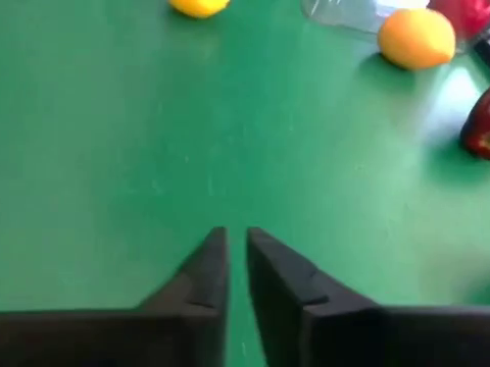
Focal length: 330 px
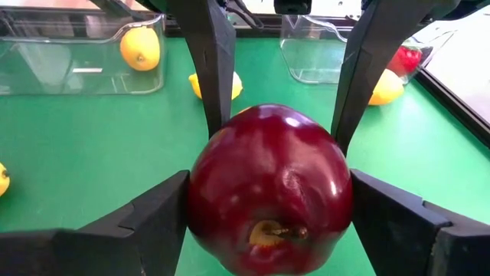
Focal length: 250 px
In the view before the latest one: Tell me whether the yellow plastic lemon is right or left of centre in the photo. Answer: right
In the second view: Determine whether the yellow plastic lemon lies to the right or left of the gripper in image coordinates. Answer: left
